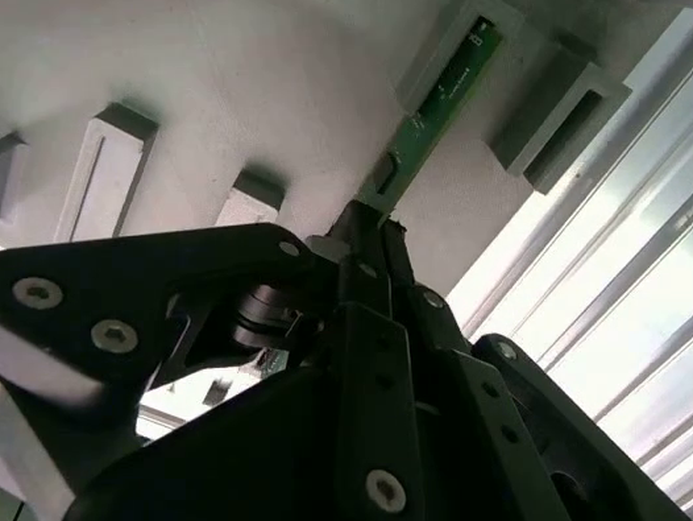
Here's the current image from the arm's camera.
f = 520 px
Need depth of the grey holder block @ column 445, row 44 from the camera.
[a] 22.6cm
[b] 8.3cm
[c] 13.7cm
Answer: [c] 13.7cm
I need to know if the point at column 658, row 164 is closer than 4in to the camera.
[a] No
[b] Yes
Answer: [a] No
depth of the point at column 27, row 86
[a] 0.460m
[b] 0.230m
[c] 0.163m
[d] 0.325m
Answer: [c] 0.163m
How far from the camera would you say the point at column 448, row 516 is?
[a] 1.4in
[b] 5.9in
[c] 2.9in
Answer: [c] 2.9in
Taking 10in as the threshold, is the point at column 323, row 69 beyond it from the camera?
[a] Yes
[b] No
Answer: [b] No
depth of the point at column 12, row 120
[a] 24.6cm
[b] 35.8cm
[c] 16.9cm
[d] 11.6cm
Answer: [c] 16.9cm
